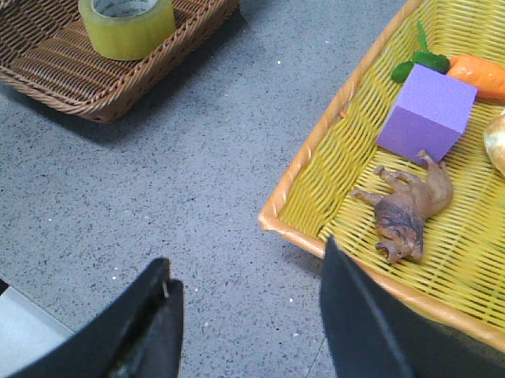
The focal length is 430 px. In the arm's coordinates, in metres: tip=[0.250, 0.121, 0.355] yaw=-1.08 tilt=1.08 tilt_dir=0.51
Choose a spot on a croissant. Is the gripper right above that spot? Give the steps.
Croissant: pixel (503, 130)
Spot straight below the gripper: below the image
Offset right in the image ≈ 0.224 m
Offset up in the image ≈ 0.231 m
Image right, in the arm's axes = (cos(yaw), sin(yaw)) = (cos(-1.08), sin(-1.08)) = (0.471, -0.882)
Image up, in the arm's axes = (-sin(yaw), cos(yaw)) = (0.882, 0.471)
Move = offset right × image right + offset up × image up = 0.224 × (0.471, -0.882) + 0.231 × (0.882, 0.471) = (0.309, -0.089) m
Target = tip + move = (0.250, 0.121) + (0.309, -0.089) = (0.559, 0.032) m
Distance to move = √(0.309² + (-0.089)²) = 0.322 m
Lined up (within 0.02 m)? 0.322 ≥ 0.02, so no
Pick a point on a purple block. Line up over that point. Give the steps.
Purple block: pixel (430, 113)
Spot straight below the gripper: below the image
Offset right in the image ≈ 0.153 m
Offset up in the image ≈ 0.231 m
Image right, in the arm's axes = (cos(yaw), sin(yaw)) = (cos(-1.08), sin(-1.08)) = (0.471, -0.882)
Image up, in the arm's axes = (-sin(yaw), cos(yaw)) = (0.882, 0.471)
Move = offset right × image right + offset up × image up = 0.153 × (0.471, -0.882) + 0.231 × (0.882, 0.471) = (0.276, -0.026) m
Target = tip + move = (0.250, 0.121) + (0.276, -0.026) = (0.526, 0.095) m
Distance to move = √(0.276² + (-0.026)²) = 0.277 m
Already lined up (within 0.02 m)? 0.277 ≥ 0.02, so no
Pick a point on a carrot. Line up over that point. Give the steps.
Carrot: pixel (496, 82)
Spot straight below the gripper: below the image
Offset right in the image ≈ 0.244 m
Offset up in the image ≈ 0.298 m
Image right, in the arm's axes = (cos(yaw), sin(yaw)) = (cos(-1.08), sin(-1.08)) = (0.471, -0.882)
Image up, in the arm's axes = (-sin(yaw), cos(yaw)) = (0.882, 0.471)
Move = offset right × image right + offset up × image up = 0.244 × (0.471, -0.882) + 0.298 × (0.882, 0.471) = (0.378, -0.075) m
Target = tip + move = (0.250, 0.121) + (0.378, -0.075) = (0.628, 0.046) m
Distance to move = √(0.378² + (-0.075)²) = 0.385 m
Already lined up (within 0.02 m)? 0.385 ≥ 0.02, so no
